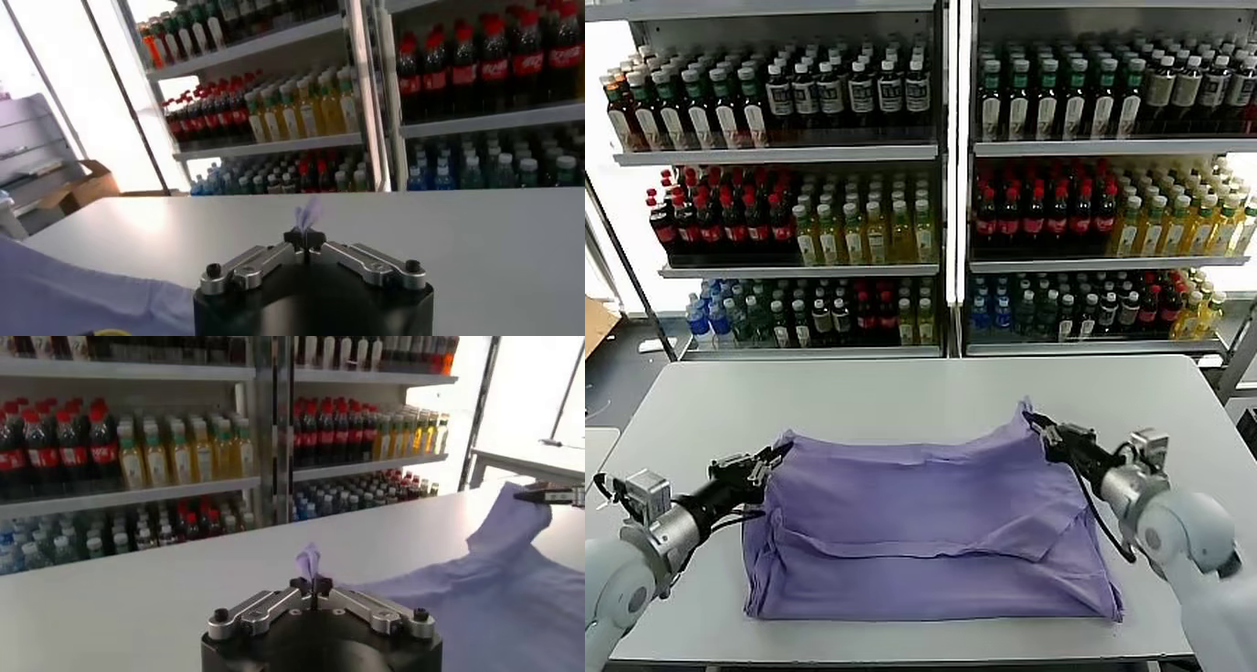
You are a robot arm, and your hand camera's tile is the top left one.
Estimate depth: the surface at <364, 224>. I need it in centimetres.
40.6 cm
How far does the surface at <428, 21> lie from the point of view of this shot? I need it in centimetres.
107.6 cm
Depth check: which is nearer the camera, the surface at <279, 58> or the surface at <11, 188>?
the surface at <279, 58>
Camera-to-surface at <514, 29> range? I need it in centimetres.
76.3 cm
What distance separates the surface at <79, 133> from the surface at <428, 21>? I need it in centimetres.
289.0 cm
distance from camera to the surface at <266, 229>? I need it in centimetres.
46.2 cm
